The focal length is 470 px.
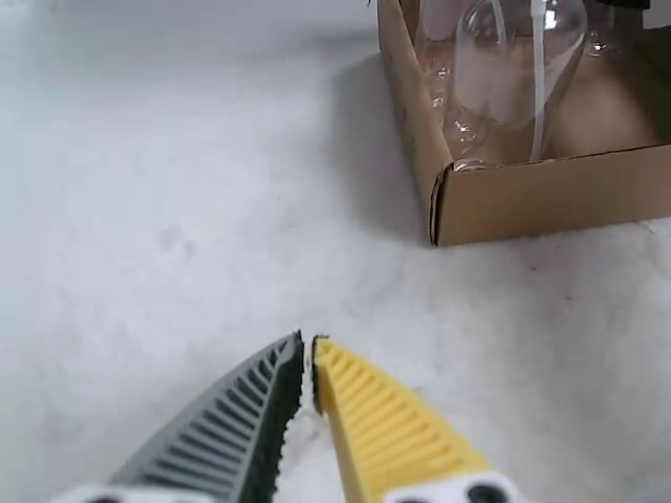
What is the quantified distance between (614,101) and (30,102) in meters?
0.334

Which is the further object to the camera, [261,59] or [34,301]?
[261,59]

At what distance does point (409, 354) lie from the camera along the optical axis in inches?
7.35

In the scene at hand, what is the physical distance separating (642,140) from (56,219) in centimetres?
29.3

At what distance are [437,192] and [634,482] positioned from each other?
0.394 ft

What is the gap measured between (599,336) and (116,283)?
204mm

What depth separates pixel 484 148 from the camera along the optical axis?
0.773 feet

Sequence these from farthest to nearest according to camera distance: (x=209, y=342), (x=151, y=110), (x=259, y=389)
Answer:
(x=151, y=110), (x=209, y=342), (x=259, y=389)

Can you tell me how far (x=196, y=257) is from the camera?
8.58 inches

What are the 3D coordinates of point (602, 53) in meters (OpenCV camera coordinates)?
(0.149, -0.112, 0.267)

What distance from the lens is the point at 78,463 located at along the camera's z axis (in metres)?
0.172

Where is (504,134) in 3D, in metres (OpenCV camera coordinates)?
(0.085, -0.059, 0.240)

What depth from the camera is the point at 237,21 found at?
0.319 metres

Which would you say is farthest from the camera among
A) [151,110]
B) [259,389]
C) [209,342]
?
[151,110]

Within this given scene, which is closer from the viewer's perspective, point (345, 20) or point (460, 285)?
point (460, 285)

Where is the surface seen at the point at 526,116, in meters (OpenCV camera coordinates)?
(0.097, -0.069, 0.242)

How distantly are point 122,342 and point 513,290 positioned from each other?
6.48 inches

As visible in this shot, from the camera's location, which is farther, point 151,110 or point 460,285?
point 151,110

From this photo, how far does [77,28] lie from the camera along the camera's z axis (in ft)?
1.071

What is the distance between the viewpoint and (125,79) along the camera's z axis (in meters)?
0.293

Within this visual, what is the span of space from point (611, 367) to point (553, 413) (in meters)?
0.031

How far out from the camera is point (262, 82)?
28.4 cm

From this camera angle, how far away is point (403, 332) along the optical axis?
0.628 feet
